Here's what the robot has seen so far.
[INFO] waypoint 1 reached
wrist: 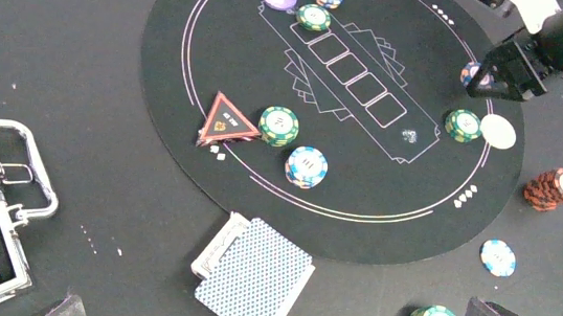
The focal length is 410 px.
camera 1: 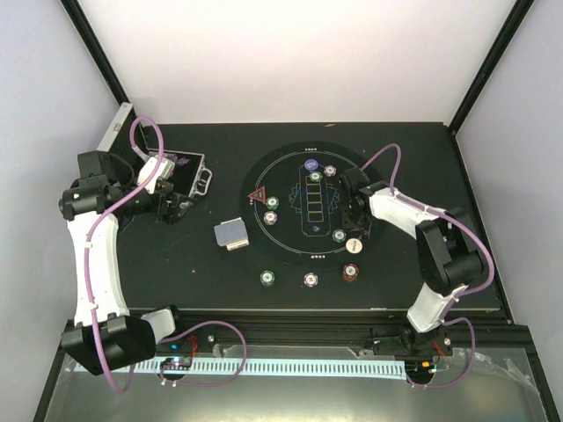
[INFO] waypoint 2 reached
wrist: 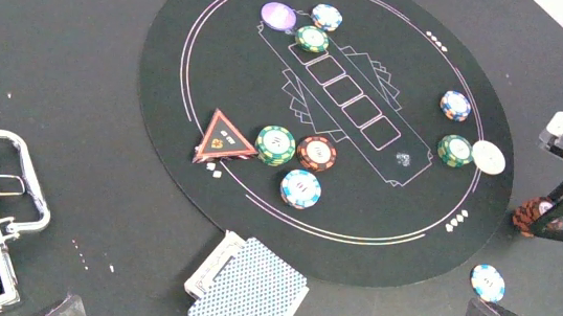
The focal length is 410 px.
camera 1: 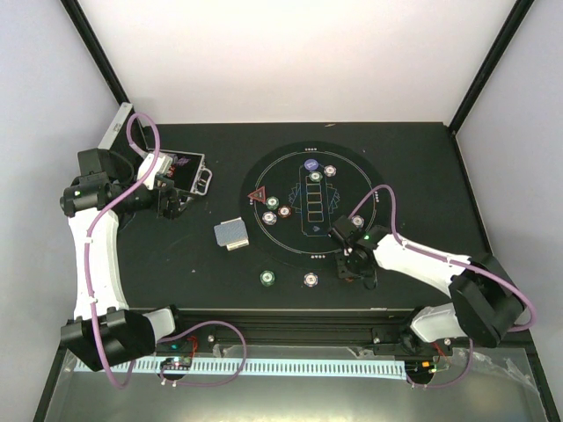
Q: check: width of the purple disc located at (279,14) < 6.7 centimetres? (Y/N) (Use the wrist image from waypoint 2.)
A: Y.
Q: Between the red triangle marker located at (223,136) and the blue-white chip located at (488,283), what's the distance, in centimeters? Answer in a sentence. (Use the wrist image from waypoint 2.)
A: Measured in 3D, the distance from the red triangle marker located at (223,136) to the blue-white chip located at (488,283) is 33 centimetres.
